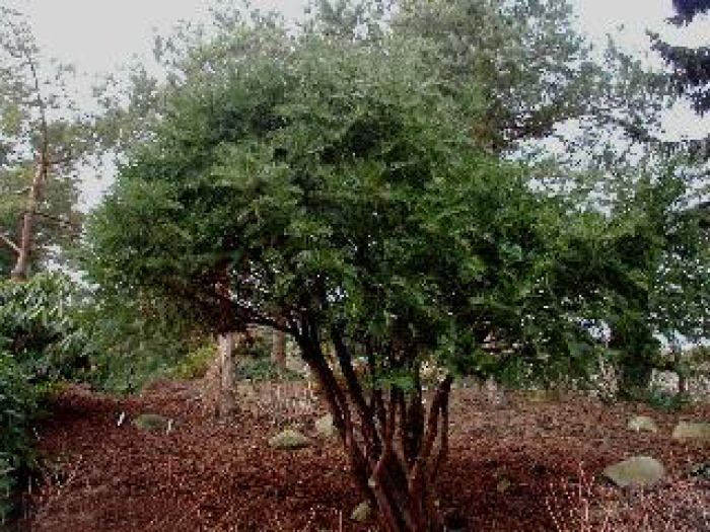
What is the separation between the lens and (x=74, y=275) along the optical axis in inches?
225

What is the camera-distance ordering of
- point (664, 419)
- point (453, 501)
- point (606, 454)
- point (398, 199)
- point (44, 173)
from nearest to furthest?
point (398, 199)
point (453, 501)
point (606, 454)
point (664, 419)
point (44, 173)

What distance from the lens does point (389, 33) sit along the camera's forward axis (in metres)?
9.28

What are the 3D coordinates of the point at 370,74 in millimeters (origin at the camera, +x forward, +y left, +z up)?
(4941, -95, 1157)

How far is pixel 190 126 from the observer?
492 centimetres

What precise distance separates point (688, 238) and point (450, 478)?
2884 millimetres

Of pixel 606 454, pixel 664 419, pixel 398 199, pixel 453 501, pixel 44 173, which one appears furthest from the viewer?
pixel 44 173

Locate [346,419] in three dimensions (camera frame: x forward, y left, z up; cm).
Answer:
(530, 6, -99)

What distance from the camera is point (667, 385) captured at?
12414 mm

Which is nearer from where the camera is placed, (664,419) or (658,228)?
(658,228)

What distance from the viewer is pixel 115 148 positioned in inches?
482

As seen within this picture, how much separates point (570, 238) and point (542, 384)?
0.88 meters

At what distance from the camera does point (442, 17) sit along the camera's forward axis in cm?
912

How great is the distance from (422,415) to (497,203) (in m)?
1.73

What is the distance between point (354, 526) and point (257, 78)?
318 cm

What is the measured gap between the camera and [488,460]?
23.3ft

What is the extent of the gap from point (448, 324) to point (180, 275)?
1598 millimetres

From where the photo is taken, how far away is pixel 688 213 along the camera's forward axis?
4852mm

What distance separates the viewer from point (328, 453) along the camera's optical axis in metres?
7.74

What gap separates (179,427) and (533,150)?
535 cm

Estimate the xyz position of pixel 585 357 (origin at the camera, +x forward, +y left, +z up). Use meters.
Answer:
(4.47, -1.26, -0.50)

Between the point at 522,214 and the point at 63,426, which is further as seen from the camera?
the point at 63,426

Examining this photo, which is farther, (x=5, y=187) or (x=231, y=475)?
(x=5, y=187)
